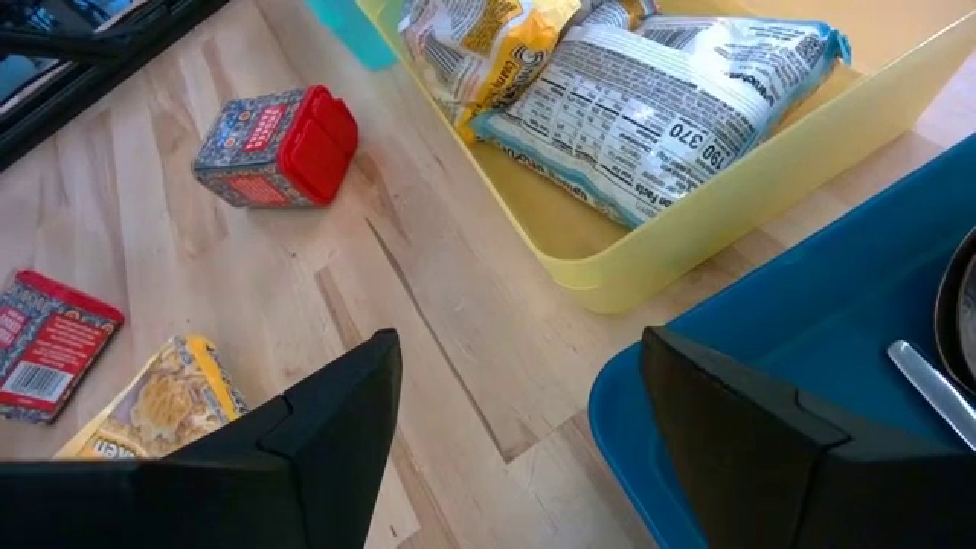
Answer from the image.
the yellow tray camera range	18.8 cm.
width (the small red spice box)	9.8 cm.
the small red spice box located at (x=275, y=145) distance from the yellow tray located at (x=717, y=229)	23.9 cm.
